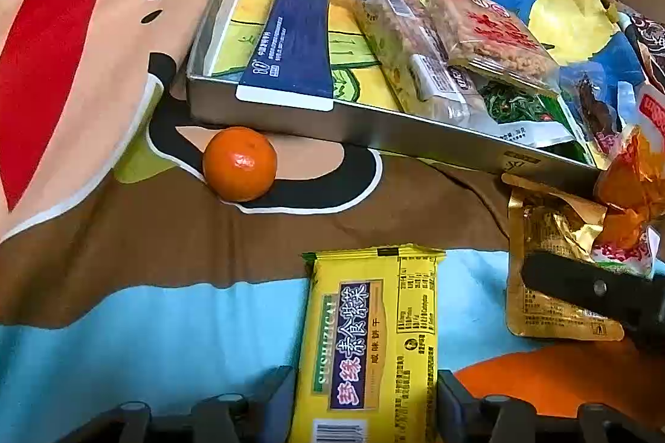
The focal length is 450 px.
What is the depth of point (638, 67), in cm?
32.0
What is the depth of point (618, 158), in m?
0.22
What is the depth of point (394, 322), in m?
0.14
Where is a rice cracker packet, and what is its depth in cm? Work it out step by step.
Position in the image: (362, 428)
Edges: (299, 369), (435, 375)
Size in pixels = √((435 − 299)² + (375 − 369)²) = 136 px
Physical size ≈ 4.2 cm
Depth = focal length × physical size ÷ size in pixels = 450 × 4.2 ÷ 136 = 13.9 cm
